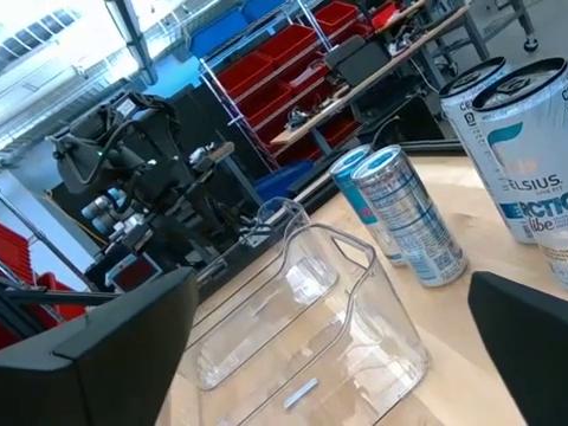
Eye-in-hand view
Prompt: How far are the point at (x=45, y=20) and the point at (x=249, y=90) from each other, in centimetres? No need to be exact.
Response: They're about 212 cm apart.

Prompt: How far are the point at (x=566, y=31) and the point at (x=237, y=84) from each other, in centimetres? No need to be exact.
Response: They're about 294 cm apart.

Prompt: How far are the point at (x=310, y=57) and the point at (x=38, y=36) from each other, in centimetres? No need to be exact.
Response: They're about 270 cm apart.

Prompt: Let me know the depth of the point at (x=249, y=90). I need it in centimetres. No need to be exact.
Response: Close to 350 cm.

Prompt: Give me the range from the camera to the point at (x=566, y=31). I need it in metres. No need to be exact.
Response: Roughly 3.22 m.

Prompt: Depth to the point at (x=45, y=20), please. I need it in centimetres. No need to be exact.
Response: 374 cm from the camera.

